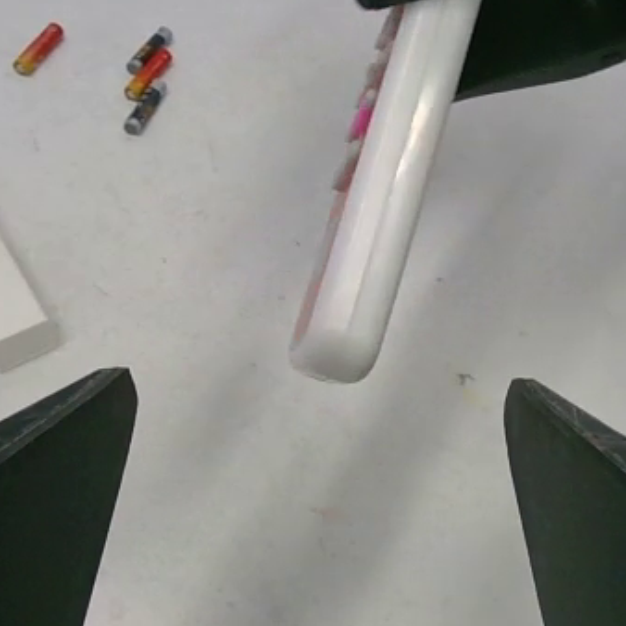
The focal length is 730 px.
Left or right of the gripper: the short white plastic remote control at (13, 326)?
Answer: Left
